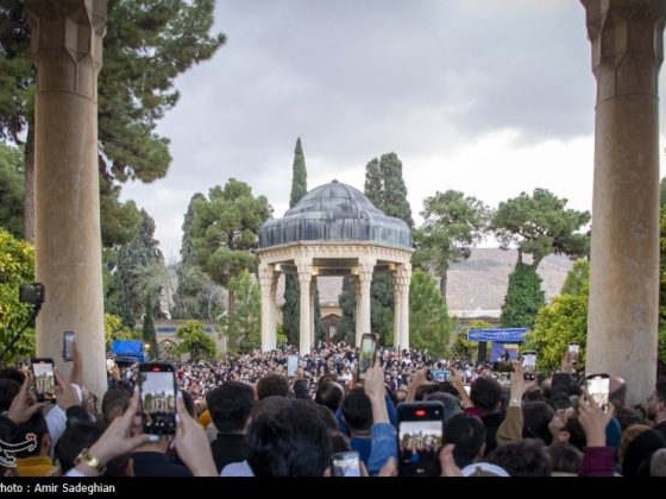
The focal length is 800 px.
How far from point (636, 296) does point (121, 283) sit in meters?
59.2

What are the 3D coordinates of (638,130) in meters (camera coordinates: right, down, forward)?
(3.93, -1.54, 10.32)

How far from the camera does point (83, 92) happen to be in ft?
35.5

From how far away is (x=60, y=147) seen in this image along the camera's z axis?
1059cm

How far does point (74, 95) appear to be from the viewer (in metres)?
10.7

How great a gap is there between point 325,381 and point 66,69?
568 cm

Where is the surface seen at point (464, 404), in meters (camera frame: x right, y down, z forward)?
(1.21, 1.43, 7.39)

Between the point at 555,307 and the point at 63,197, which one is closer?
the point at 63,197

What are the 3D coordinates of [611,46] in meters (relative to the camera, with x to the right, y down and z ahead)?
(3.71, -2.70, 10.65)

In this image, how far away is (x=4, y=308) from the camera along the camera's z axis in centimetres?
2256

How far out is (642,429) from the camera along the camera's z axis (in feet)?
18.3

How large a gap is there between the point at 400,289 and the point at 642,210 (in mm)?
35237

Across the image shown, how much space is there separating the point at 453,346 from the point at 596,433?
61899 mm

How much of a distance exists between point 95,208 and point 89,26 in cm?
251

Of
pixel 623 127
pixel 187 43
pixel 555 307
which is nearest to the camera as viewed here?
pixel 623 127

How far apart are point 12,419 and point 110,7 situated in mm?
19685

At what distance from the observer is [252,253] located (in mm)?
68080

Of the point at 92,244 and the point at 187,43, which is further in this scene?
the point at 187,43

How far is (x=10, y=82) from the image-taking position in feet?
69.0

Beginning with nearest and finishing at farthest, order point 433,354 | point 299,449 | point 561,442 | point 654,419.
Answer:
point 299,449 → point 561,442 → point 654,419 → point 433,354

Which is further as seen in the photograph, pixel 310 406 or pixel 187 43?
pixel 187 43

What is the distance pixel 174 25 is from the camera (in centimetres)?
2783

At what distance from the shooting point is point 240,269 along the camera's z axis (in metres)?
66.3
